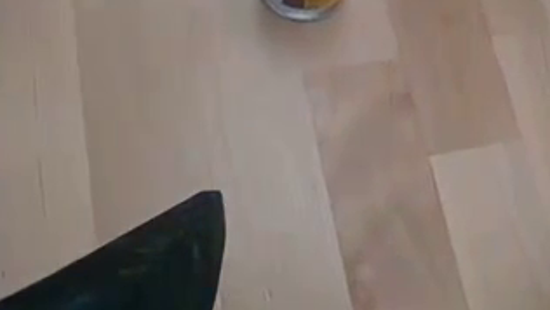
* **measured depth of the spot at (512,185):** 24.3 centimetres
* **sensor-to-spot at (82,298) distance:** 6.8 centimetres
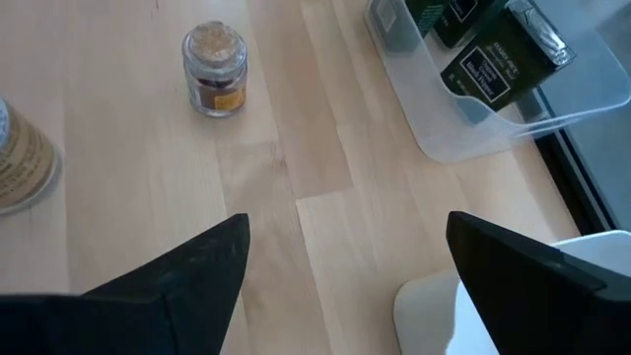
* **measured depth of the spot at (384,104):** 27.9 centimetres
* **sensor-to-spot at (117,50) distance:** 23.9 centimetres
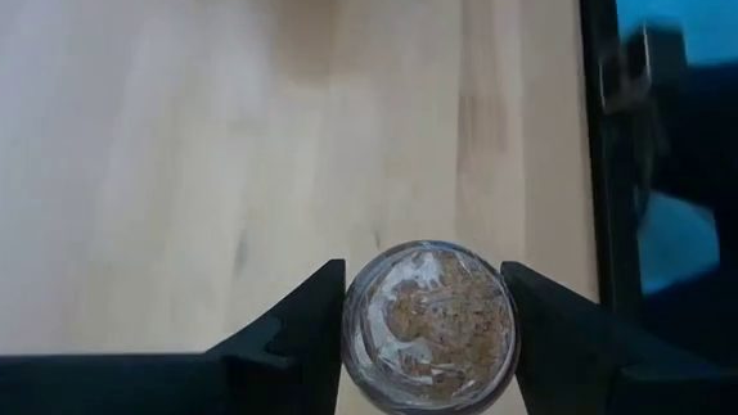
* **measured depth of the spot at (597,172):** 28.6 centimetres
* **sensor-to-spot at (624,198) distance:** 27.7 centimetres
